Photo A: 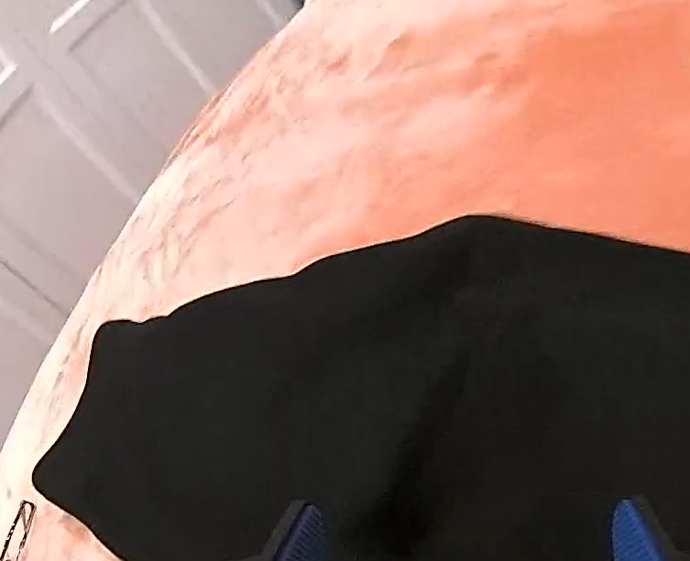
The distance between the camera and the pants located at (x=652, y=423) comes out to 19.0 cm.
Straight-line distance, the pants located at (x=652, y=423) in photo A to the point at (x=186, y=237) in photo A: 47.6 cm.
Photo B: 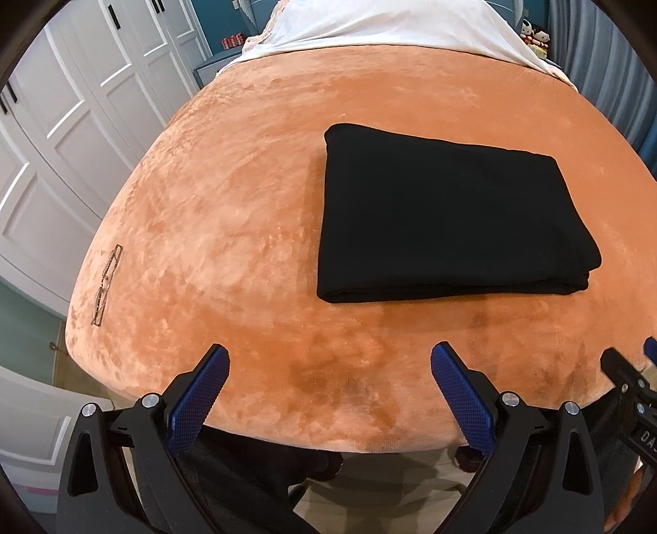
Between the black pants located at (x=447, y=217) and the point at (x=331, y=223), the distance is 10.2 cm.
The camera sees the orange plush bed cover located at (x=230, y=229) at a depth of 30.3 cm.
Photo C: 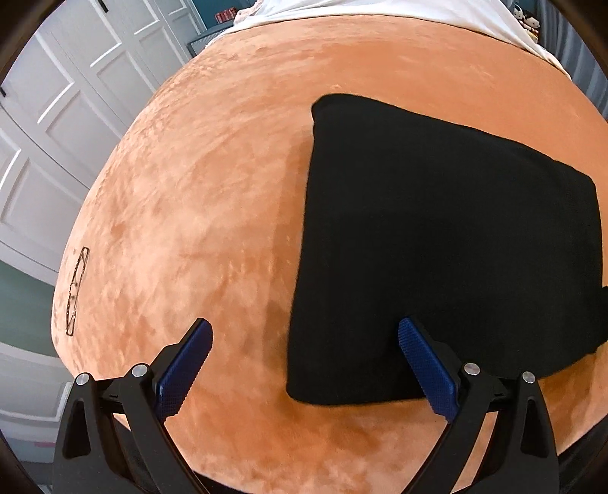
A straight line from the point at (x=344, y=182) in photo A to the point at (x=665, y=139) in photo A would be 25.3 cm long.
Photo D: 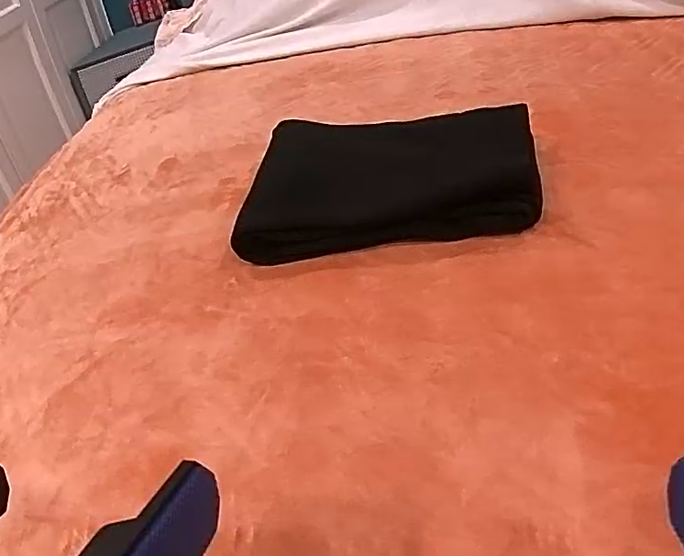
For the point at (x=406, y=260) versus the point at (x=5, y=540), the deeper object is the point at (x=406, y=260).
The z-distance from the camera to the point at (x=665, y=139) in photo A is 30.3 cm.
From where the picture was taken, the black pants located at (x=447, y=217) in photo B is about 20.3 cm away.
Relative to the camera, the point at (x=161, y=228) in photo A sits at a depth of 61.6 cm.
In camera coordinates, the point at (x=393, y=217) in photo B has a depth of 21.0 cm.
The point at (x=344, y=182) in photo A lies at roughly 46.2 cm from the camera.
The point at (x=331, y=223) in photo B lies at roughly 21.6 cm from the camera.
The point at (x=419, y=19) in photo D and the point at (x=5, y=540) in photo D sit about 109.4 cm from each other.
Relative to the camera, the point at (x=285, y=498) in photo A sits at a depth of 27.1 cm.
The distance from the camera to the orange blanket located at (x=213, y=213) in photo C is 22.4 cm.
